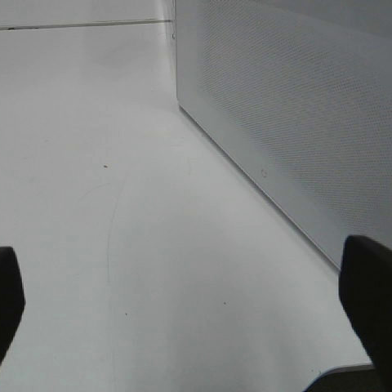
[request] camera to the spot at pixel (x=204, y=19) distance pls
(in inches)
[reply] Roughly 15.8 inches.
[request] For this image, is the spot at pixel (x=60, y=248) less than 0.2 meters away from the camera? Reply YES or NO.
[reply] NO.
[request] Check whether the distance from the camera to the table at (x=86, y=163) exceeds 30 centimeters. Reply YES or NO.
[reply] YES.
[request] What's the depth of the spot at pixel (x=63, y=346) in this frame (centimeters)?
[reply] Roughly 35.9 centimeters.
